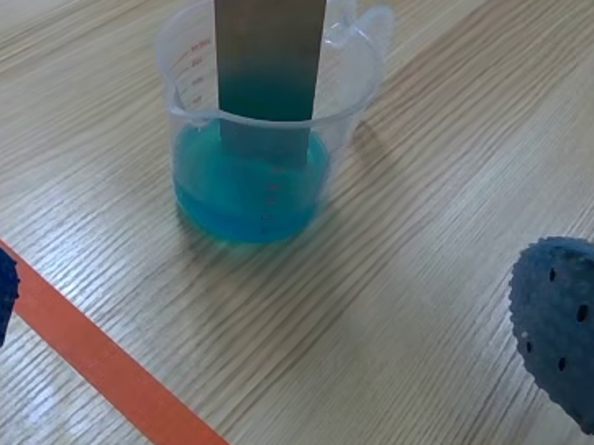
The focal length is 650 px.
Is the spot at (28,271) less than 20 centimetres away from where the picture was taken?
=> no
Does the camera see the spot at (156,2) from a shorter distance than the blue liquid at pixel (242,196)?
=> no
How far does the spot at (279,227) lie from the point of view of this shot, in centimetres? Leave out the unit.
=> 30.2
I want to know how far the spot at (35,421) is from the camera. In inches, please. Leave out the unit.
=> 9.3
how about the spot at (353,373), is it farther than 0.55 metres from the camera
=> no
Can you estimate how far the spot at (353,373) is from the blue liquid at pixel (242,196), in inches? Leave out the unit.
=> 3.5
